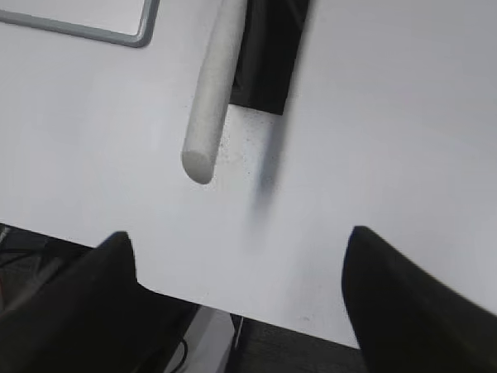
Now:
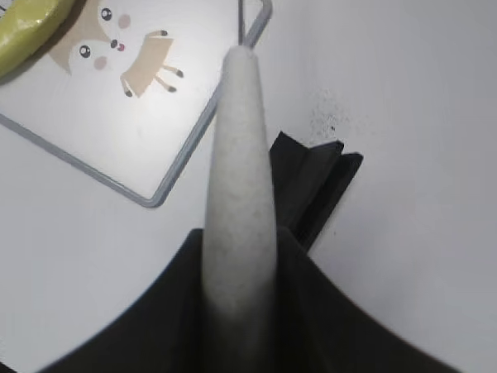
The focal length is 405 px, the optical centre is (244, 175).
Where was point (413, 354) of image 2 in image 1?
on the gripper
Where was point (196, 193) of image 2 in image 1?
[178, 18]
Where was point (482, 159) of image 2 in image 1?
out of view
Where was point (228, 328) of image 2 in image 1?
moved
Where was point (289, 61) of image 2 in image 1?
out of view
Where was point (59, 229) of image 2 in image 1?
[65, 95]
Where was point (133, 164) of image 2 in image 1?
[111, 9]
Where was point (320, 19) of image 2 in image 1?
out of view
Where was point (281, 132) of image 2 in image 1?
out of view
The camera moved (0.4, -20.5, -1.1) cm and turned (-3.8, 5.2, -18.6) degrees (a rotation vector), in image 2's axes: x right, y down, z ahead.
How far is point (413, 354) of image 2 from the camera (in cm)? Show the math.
In image 1: it moves with the camera, so can't triangulate
Depth by eye ≈ 6.3 cm
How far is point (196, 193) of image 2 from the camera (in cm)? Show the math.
In image 1: (178, 18)
Lens distortion: small
Corrected for the turn = (178, 18) rotated by (3.8, -5.2, 18.6) degrees = (199, -35)
Parallax in y = -35 − 193 = -228 px
Pixels from centre = -35 − 175 = -210 px
Depth = (focal length × move down − pixels from centre × move ahead) / parallax = (405 × (-20.5) − (-210) × (-1.1)) / (-228) = (-8302.5 − 231) / (-228) = -8533.5 / (-228) = 37.4 cm
